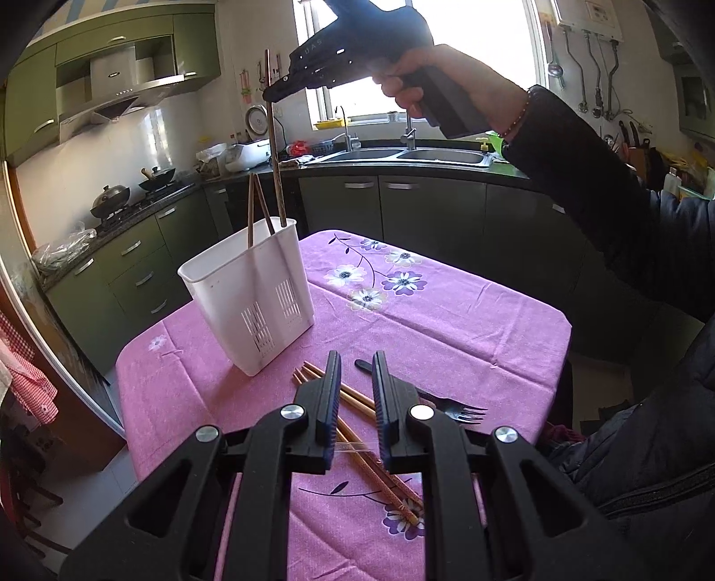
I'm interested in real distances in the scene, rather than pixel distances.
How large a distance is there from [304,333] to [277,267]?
0.389 feet

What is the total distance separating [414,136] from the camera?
3.849ft

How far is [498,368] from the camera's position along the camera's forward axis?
0.963 feet

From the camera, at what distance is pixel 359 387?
30.5 centimetres

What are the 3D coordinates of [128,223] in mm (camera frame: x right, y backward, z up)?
(-1321, -1163, 404)

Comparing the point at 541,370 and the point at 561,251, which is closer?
the point at 541,370

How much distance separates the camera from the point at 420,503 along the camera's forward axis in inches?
7.18

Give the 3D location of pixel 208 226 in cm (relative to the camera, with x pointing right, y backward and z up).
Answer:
(-101.4, -167.7, 46.1)

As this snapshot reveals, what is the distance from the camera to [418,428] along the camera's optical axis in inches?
2.93

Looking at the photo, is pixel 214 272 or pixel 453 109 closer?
pixel 453 109

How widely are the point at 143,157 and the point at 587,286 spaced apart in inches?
109.73

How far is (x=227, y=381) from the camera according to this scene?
0.328 meters

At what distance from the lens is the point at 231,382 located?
0.326 meters

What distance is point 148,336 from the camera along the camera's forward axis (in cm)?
42.0

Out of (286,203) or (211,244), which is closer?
(286,203)

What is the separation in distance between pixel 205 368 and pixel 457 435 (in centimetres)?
37.8

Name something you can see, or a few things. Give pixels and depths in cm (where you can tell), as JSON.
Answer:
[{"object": "table", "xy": [447, 322], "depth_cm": 37.1}, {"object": "black fork", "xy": [447, 405]}, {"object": "white utensil holder", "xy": [250, 295], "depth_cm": 28.9}]
